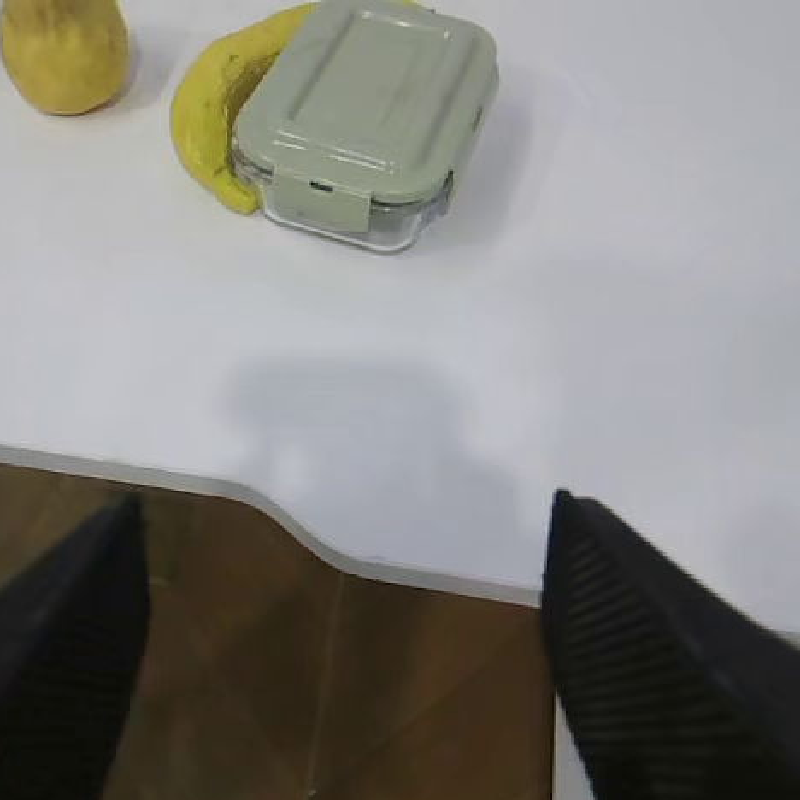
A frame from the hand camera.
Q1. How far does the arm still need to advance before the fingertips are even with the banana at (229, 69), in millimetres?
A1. About 365 mm

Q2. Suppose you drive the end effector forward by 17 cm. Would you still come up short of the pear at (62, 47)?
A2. Yes

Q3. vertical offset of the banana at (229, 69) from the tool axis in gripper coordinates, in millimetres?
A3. Up 39 mm

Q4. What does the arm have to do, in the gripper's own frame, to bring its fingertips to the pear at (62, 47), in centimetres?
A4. Left 13.4 cm, up 4.9 cm, forward 35.8 cm

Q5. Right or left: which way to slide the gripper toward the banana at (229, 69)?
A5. Left

